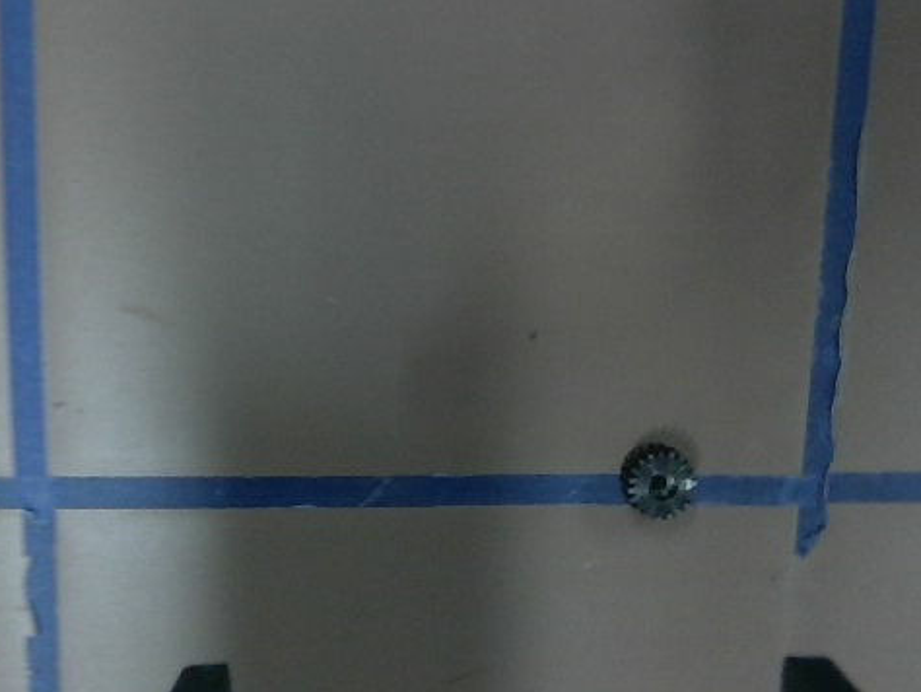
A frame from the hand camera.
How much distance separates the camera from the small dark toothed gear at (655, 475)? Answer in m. 0.284 meters
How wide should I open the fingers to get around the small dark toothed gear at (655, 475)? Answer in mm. 24 millimeters
